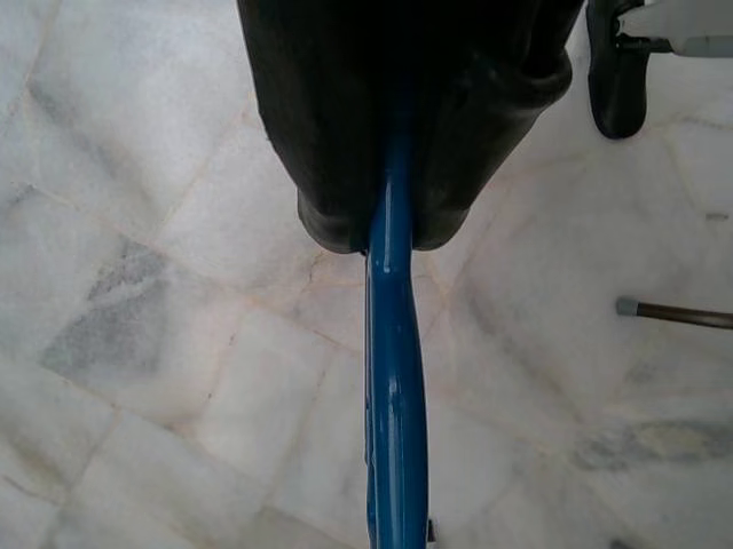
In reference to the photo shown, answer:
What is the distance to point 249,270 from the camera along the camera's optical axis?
0.661m

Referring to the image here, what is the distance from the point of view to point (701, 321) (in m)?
0.574

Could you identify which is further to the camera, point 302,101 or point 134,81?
point 134,81

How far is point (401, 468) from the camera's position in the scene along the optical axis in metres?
0.068

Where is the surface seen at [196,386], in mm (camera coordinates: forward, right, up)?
(695, -259, -158)

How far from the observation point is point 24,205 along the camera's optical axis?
658 millimetres

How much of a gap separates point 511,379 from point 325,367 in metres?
0.274

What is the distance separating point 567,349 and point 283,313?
1.370ft

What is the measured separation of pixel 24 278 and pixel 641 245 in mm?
906

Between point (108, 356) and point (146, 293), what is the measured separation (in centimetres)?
12.1

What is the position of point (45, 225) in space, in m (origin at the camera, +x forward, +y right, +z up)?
(0.664, -0.469, 0.082)

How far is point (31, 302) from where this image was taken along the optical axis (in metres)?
0.688

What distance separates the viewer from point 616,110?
0.605m

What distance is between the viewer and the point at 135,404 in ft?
2.318

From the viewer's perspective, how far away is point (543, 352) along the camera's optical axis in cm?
66.6

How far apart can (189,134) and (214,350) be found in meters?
0.312

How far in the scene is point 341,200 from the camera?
7.2cm

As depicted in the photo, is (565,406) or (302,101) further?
(565,406)

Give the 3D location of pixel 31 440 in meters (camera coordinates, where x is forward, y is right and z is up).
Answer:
(0.727, -0.535, -0.254)

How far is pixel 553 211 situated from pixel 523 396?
0.273 metres

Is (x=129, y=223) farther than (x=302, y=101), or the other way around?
(x=129, y=223)
